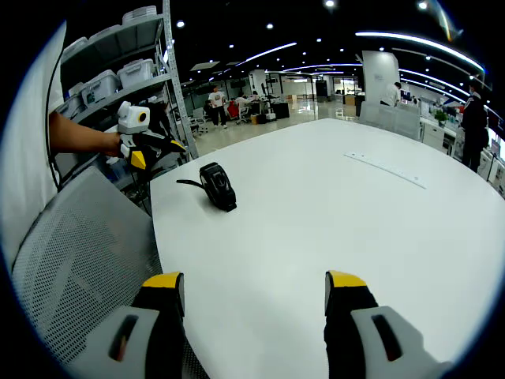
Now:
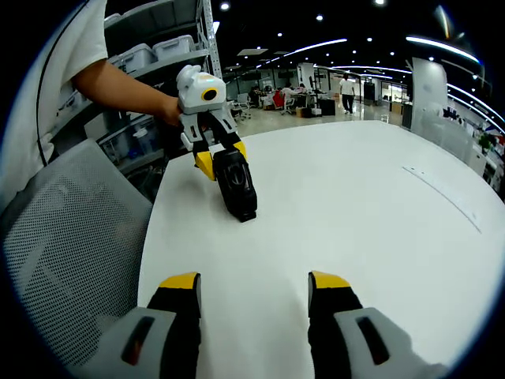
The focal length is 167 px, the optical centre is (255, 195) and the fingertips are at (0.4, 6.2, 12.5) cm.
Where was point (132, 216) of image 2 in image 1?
[139, 228]
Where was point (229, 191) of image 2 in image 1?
[215, 192]
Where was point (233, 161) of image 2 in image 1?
[215, 171]
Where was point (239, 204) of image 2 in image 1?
[223, 200]
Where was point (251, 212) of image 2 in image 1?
[233, 203]
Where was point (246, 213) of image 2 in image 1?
[230, 204]
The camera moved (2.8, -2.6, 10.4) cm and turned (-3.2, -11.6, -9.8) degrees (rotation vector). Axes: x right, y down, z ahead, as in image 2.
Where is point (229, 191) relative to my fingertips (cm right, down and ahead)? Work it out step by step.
Match in image 1: (215, 192)
Lens distortion: small
With the camera's turn undone = (215, 192) rotated by (3.2, 11.6, 9.8) degrees = (251, 179)
Parallax in x = 251 - 229 = 22 px
Pixels from centre = 251 - 255 = -4 px
Depth = (focal length * move right - pixels from centre * move ahead) / parallax = (167 * 2.8 - (-4) * 10.4) / 22 = (467.6 - (-41.6)) / 22 = 509.2 / 22 = 23.1 cm
Right of the camera = (x - centre x) * depth / focal length = (229 - 255) * 23.1 / 167 = -3.6 cm
Down from the camera = (y - centre y) * depth / focal length = (191 - 195) * 23.1 / 167 = -0.6 cm
From the fingertips = (right, down, depth) - fingertips = (-3.6, -0.6, 23.1) - (0.4, 6.2, 12.5) = (-4.0, -6.8, 10.6) cm
Would the fingertips close on that exact spot? no
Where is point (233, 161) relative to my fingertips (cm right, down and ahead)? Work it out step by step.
Match in image 1: (215, 171)
Lens distortion: small
With the camera's turn undone = (215, 171) rotated by (3.2, 11.6, 9.8) degrees = (255, 159)
Parallax in x = 255 - 233 = 22 px
Pixels from centre = 255 - 255 = 0 px
Depth = (focal length * move right - pixels from centre * move ahead) / parallax = (167 * 2.8 - 0 * 10.4) / 22 = (467.6 - 0) / 22 = 467.6 / 22 = 21.3 cm
Right of the camera = (x - centre x) * depth / focal length = (233 - 255) * 21.3 / 167 = -2.8 cm
Down from the camera = (y - centre y) * depth / focal length = (161 - 195) * 21.3 / 167 = -4.3 cm
From the fingertips = (right, down, depth) - fingertips = (-2.8, -4.3, 21.3) - (0.4, 6.2, 12.5) = (-3.2, -10.5, 8.8) cm
Would the fingertips close on that exact spot? no
